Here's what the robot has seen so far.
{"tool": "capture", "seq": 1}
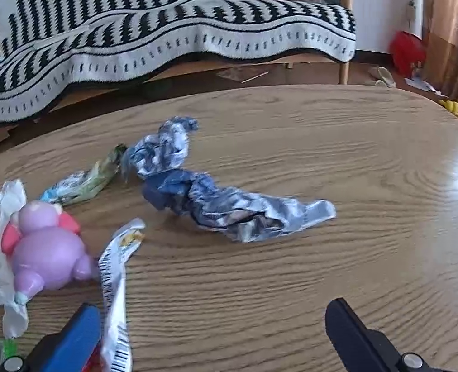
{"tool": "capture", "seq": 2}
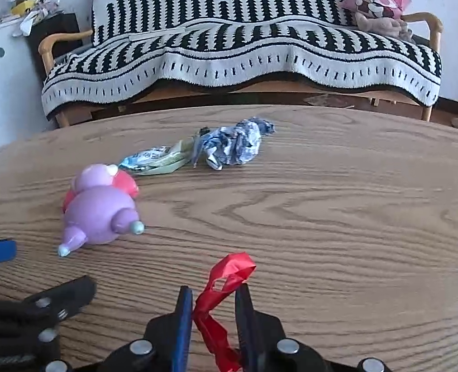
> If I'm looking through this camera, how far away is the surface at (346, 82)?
The depth is 859 millimeters.
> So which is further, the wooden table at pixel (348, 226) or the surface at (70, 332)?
That's the wooden table at pixel (348, 226).
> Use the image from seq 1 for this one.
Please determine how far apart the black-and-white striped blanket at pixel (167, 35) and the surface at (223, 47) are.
Straight line: 187 millimeters.
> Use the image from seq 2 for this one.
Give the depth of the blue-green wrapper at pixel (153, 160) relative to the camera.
Around 240 millimeters.
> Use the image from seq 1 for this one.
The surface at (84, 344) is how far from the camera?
It's about 78 millimeters away.
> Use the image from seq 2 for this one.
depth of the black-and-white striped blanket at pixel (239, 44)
Depth: 851 millimeters.
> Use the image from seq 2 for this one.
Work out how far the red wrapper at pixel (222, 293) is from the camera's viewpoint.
Its depth is about 108 millimeters.
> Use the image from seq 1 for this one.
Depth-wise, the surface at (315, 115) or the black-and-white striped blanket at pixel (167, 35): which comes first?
The closer one is the surface at (315, 115).
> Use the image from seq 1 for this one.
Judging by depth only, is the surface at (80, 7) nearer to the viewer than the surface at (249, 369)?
no
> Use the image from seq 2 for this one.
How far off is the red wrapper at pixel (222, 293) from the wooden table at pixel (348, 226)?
I'd say 115 millimeters.
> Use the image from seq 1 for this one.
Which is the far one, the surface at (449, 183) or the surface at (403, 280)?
The surface at (449, 183) is farther.
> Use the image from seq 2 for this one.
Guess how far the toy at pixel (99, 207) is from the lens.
About 165 millimeters.
